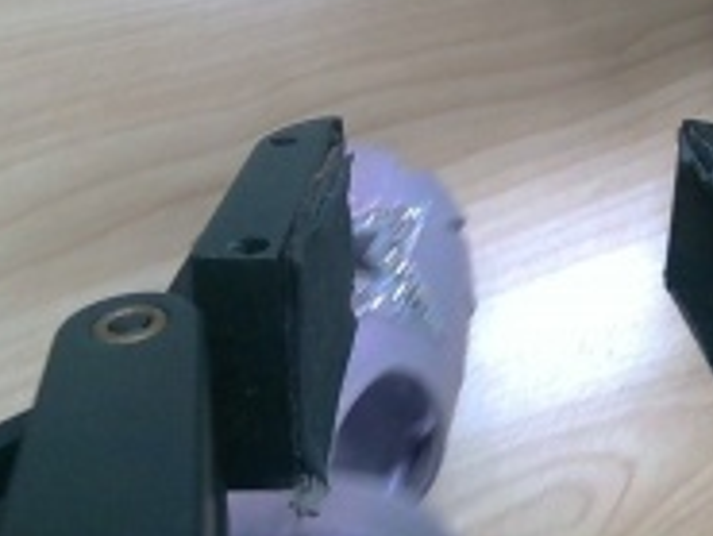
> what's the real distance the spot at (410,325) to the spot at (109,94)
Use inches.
5.1 in
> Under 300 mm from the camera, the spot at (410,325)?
yes
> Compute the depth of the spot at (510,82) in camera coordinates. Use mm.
265 mm
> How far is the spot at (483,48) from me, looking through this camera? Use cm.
27.2 cm
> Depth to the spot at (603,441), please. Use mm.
211 mm
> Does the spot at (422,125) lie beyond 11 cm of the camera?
yes
